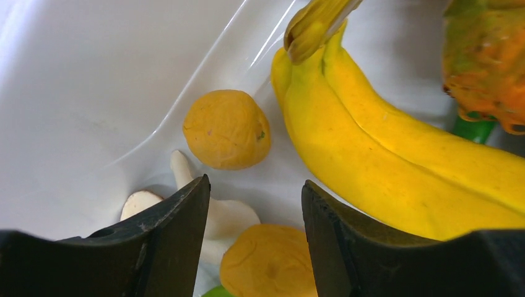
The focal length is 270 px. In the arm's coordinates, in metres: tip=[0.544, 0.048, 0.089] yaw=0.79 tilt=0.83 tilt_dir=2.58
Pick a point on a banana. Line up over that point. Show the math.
Banana: pixel (431, 182)
Spot straight below the gripper: (276, 168)
Error right in the picture ≈ 0.093 m
Error up in the picture ≈ 0.002 m
Picture right, in the arm's axes = (cos(yaw), sin(yaw)) = (cos(0.79), sin(0.79)) = (0.704, 0.710)
Picture up, in the arm's axes = (-sin(yaw), cos(yaw)) = (-0.710, 0.704)
Move = error right · picture right + error up · picture up = 0.093 · (0.704, 0.710) + 0.002 · (-0.710, 0.704) = (0.064, 0.067) m
New position = tip + move = (0.544, 0.048) + (0.064, 0.067) = (0.608, 0.115) m
Distance to move = √(0.064² + 0.067²) = 0.093 m
Lined up to begin with (within 0.02 m)? 0.093 ≥ 0.02, so no
